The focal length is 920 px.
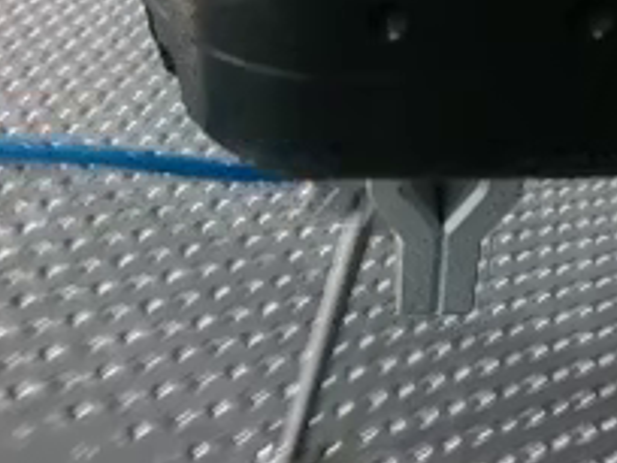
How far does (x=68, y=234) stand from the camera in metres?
0.376

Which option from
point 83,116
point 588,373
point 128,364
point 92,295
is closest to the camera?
point 128,364

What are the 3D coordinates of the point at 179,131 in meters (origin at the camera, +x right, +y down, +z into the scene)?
(-0.064, -0.050, 0.462)

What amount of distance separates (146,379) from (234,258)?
8.2 cm

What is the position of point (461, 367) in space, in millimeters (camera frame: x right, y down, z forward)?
(61, 54, 362)

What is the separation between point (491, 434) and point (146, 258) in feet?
0.500

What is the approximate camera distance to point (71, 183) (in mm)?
409

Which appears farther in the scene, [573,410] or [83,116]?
[83,116]

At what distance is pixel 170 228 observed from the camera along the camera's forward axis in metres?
0.397

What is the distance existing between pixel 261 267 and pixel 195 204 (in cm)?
5.0

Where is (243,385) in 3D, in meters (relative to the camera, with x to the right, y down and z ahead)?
(-0.023, 0.055, 0.327)

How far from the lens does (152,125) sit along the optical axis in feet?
1.516

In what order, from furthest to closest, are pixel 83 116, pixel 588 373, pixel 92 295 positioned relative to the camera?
pixel 83 116, pixel 588 373, pixel 92 295

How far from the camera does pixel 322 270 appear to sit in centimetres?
39.4

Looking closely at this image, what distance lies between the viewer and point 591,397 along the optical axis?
365 millimetres

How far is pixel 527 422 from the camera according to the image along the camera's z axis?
34.4cm

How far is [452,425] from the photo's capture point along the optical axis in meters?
0.333

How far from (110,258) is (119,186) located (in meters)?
0.053

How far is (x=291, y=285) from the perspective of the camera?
38.0 cm

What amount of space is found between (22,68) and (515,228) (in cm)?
26.3

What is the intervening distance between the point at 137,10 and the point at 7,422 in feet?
1.107

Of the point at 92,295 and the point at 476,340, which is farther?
the point at 476,340

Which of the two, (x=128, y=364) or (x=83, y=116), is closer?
(x=128, y=364)
